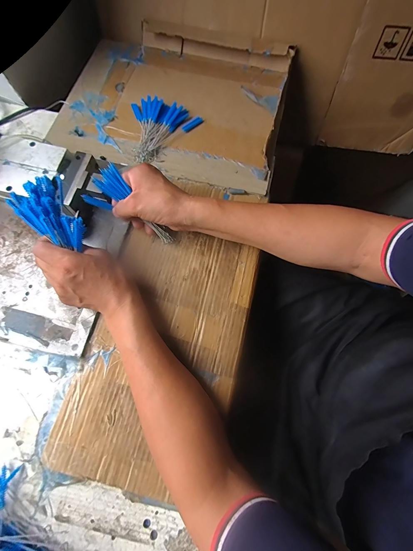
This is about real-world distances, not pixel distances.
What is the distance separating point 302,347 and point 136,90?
0.59 meters

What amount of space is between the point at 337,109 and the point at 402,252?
46.8 centimetres

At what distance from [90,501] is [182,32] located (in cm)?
81.5

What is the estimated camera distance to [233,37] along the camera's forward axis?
0.50 m

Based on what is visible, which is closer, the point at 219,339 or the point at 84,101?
the point at 219,339

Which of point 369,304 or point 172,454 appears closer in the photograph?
point 172,454

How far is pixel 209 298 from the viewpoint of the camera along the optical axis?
1.223 feet

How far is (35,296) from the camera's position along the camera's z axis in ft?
1.20

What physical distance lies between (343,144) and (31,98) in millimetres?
759

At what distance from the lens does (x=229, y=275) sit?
384mm

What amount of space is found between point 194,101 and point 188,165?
145mm

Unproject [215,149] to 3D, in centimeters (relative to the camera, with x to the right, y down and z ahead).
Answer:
(1.6, -22.7, 44.5)

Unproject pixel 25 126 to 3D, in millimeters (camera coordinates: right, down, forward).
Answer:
(-343, -280, 466)

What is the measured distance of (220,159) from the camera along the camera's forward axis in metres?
0.44

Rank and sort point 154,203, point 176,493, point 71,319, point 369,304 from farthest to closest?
point 369,304, point 71,319, point 154,203, point 176,493

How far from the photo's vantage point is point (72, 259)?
0.29 metres

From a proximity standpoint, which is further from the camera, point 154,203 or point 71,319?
point 71,319

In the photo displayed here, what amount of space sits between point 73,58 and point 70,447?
0.77 m

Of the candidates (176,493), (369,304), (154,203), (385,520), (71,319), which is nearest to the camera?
(385,520)

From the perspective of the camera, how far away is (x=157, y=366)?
0.30 metres

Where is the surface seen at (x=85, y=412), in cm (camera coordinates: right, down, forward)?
(-16.1, 18.2, 32.8)

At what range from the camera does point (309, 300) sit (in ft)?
1.53

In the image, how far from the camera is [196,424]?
0.904 ft
